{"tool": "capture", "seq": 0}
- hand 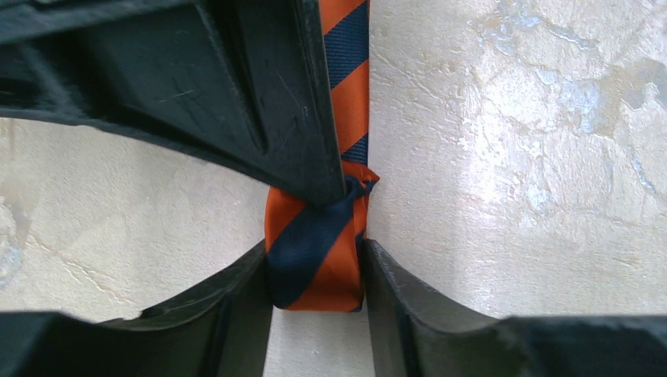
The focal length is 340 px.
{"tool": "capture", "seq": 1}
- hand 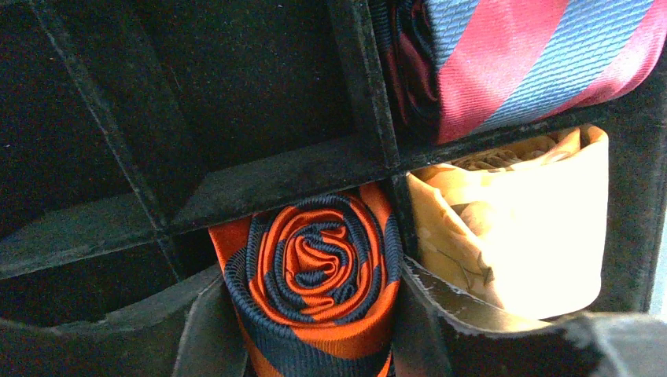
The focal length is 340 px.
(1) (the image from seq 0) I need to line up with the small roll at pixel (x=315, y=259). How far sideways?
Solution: left 0.1 centimetres
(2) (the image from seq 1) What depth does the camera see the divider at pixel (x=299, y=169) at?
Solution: 12.9 centimetres
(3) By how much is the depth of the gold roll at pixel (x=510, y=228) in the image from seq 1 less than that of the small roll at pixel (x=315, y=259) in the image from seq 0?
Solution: 2.3 centimetres
